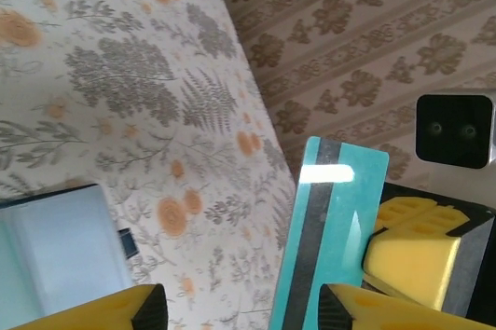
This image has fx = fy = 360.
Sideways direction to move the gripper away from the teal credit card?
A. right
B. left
B
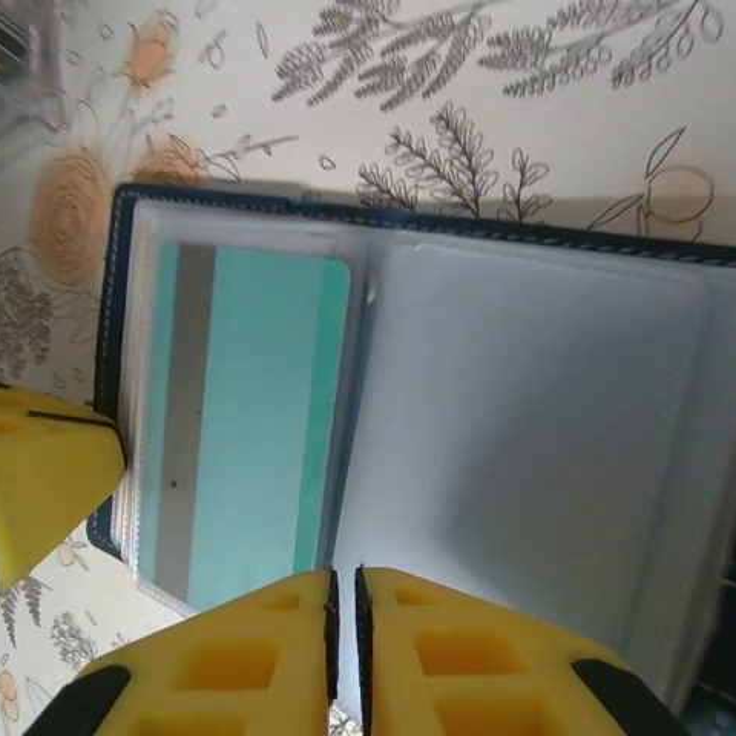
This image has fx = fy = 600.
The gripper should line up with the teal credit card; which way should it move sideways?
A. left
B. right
A
